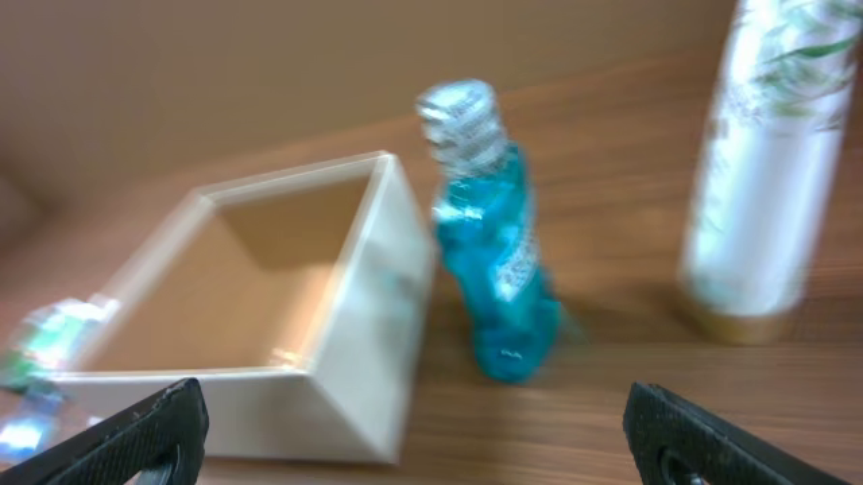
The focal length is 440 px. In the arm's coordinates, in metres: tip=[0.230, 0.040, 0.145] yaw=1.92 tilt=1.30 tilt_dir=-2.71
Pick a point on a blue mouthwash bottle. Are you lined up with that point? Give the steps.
Blue mouthwash bottle: at (483, 204)
Where the gripper would land if lowered vertically: below the image
Gap right in the image ≈ 0.015 m
Gap up in the image ≈ 0.117 m
Image right, in the arm's axes = (cos(yaw), sin(yaw)) = (cos(1.92), sin(1.92)) = (-0.342, 0.940)
Image up, in the arm's axes = (-sin(yaw), cos(yaw)) = (-0.940, -0.342)
Move = gap right × image right + gap up × image up = 0.015 × (-0.342, 0.940) + 0.117 × (-0.940, -0.342) = (-0.115, -0.026) m
Target = tip + move = (0.230, 0.040) + (-0.115, -0.026) = (0.115, 0.014) m
Length of the move = √((-0.115)² + (-0.026)²) = 0.118 m
Lined up (within 0.02 m)? 0.118 ≥ 0.02, so no
